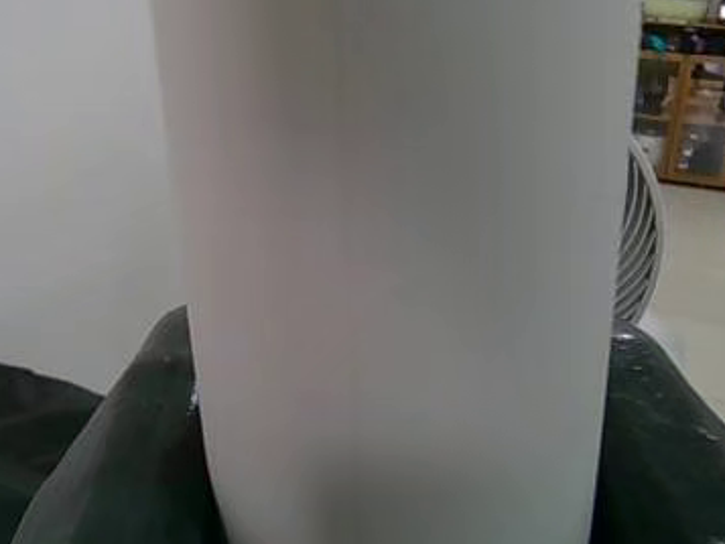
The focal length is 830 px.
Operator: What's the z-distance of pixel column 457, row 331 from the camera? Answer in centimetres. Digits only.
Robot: 5.5
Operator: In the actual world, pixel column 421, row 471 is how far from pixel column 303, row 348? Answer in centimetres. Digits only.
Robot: 1.2
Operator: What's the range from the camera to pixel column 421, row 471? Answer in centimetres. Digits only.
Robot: 5.7
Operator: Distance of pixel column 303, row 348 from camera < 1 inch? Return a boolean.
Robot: false
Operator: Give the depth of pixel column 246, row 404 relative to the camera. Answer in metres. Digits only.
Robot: 0.059
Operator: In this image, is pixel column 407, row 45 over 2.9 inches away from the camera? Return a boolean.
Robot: false
